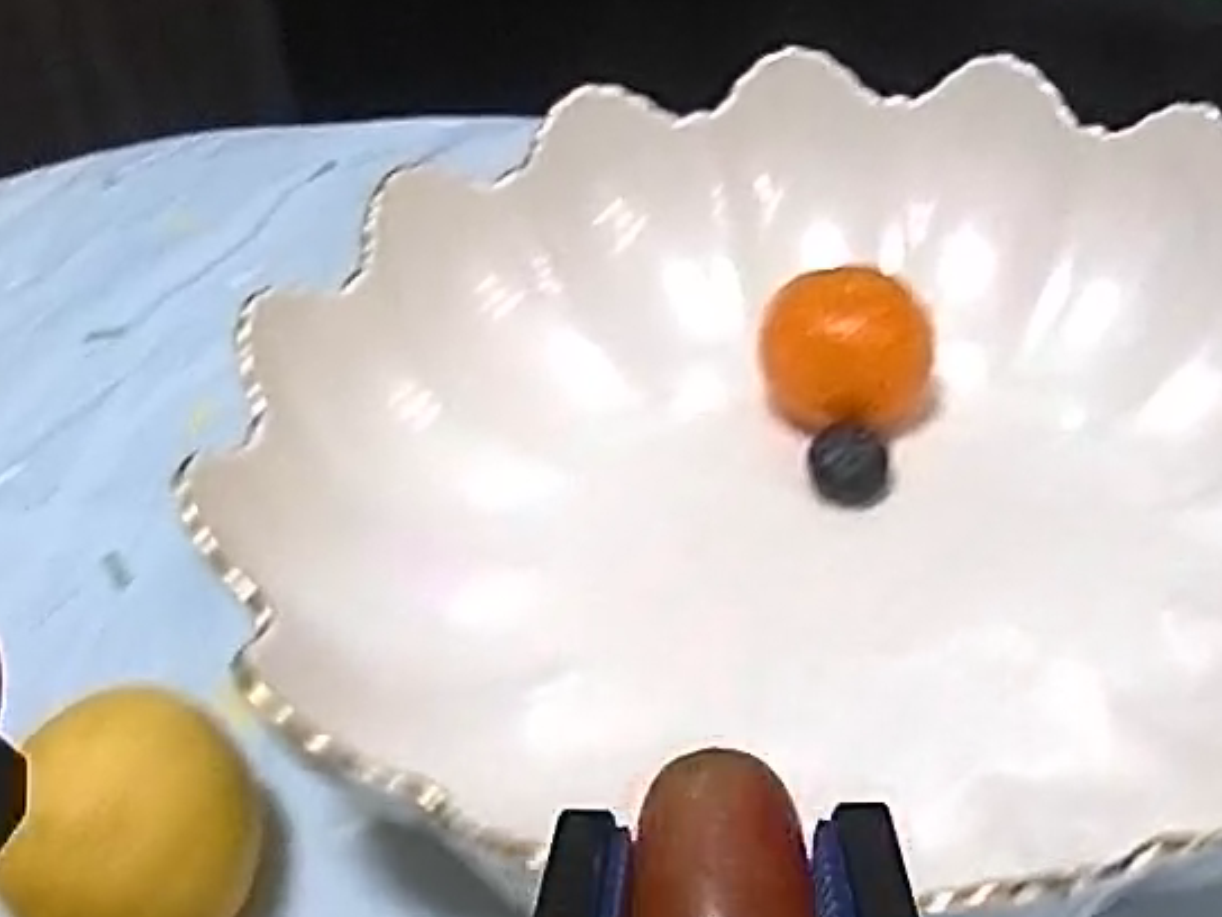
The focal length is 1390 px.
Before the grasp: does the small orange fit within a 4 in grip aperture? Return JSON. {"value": true}
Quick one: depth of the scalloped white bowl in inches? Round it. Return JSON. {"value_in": 14}
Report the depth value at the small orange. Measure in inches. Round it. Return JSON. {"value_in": 14}
